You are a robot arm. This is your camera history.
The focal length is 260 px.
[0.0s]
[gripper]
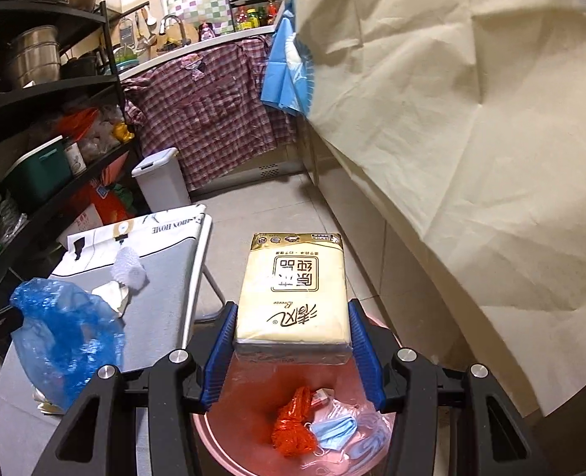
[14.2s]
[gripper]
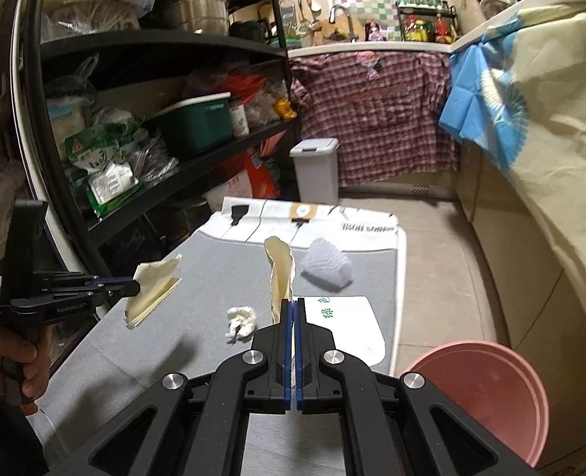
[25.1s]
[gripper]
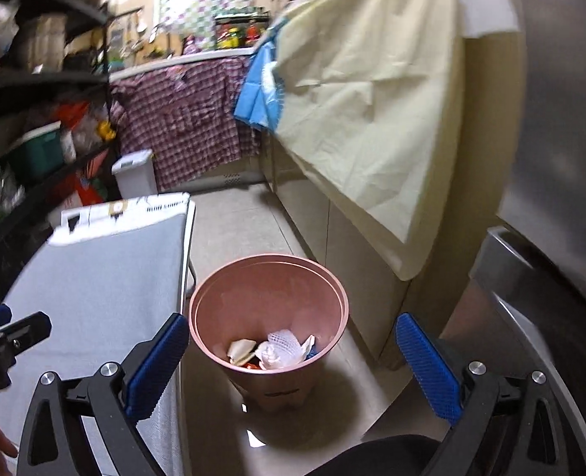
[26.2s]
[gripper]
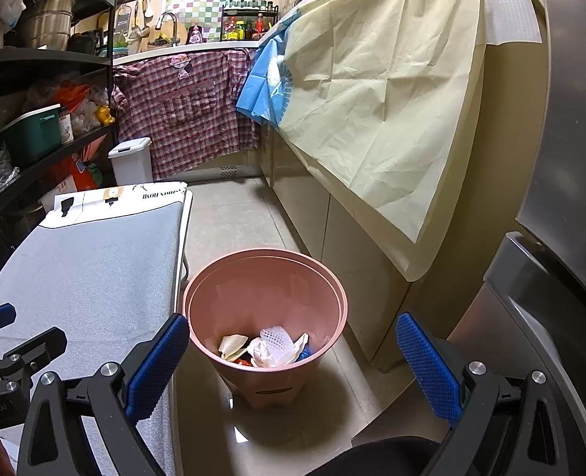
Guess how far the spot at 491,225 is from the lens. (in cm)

It's about 21.1 centimetres away.

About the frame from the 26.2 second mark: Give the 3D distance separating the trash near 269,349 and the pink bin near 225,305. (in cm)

I get 12.8 centimetres.

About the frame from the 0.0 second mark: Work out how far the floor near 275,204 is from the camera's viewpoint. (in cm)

Around 117.3 centimetres.

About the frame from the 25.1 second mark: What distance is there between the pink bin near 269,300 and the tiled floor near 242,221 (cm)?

Best guess: 71.8 centimetres.

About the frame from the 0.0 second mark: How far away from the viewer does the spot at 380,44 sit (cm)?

Roughly 19.8 centimetres.

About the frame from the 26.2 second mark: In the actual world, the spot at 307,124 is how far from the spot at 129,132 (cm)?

~117.0 centimetres

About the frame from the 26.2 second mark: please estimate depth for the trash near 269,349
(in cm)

Its depth is about 48.9 centimetres.

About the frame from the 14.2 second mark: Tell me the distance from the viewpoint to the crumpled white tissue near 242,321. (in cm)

32.5 centimetres from the camera.

